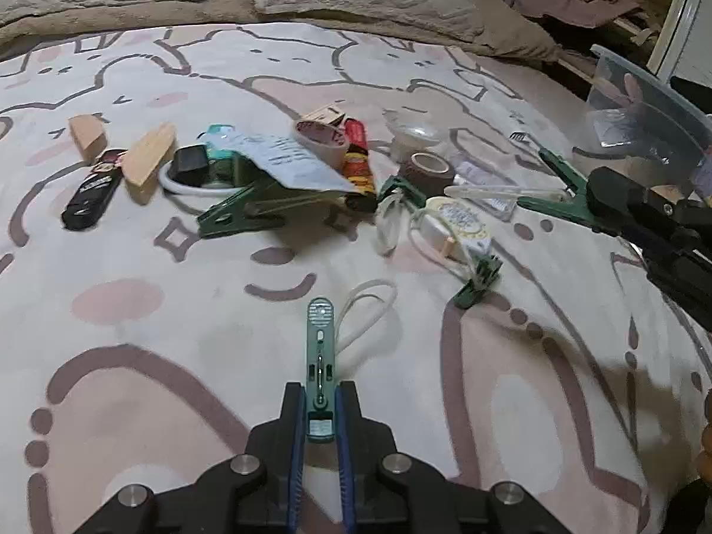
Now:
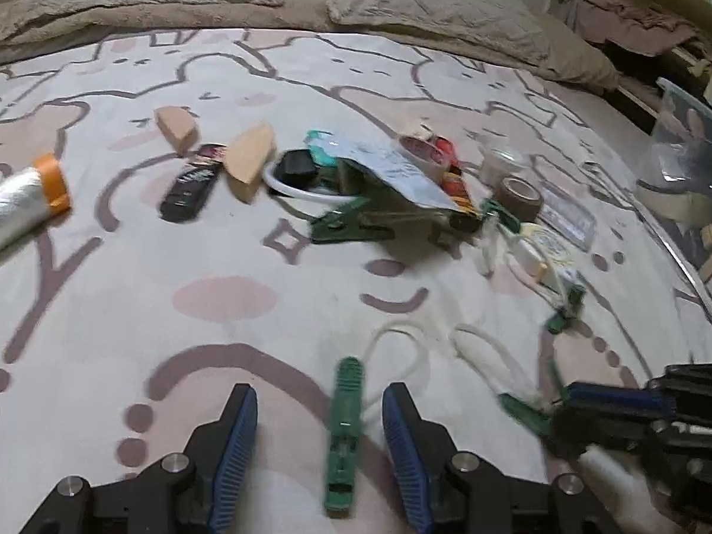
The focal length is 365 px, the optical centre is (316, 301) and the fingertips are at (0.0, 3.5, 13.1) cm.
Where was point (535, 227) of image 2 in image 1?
[445, 201]
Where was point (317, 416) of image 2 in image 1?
[196, 409]
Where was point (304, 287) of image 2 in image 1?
[189, 283]
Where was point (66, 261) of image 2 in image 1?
out of view
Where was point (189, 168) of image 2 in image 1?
[91, 176]
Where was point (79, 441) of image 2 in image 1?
out of view
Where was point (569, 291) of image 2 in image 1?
[479, 263]
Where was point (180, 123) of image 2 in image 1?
[89, 131]
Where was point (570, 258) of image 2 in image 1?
[484, 230]
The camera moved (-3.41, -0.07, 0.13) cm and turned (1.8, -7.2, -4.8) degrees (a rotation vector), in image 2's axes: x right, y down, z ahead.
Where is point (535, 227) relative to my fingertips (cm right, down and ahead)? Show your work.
Same point in image 1: (445, 201)
Lens distortion: too large to triangulate
Depth by eye ≈ 22.5 cm
Right of the camera ≈ 15.8 cm
Down from the camera ≈ -5.3 cm
Offset = (right, down, depth) - fingertips = (15.8, -5.3, 22.5) - (0.0, 3.5, 13.1) = (15.8, -8.8, 9.4) cm
Between the fingers? no
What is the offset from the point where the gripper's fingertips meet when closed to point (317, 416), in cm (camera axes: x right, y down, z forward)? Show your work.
Same point in image 1: (196, 409)
Lens distortion: too large to triangulate
Depth by eye ≈ 13.7 cm
Right of the camera ≈ 0.0 cm
Down from the camera ≈ 4.5 cm
Offset = (right, down, depth) - fingertips = (0.0, 4.5, 13.7) - (0.0, 3.5, 13.1) = (0.0, 1.0, 0.6) cm
Between the fingers? maybe
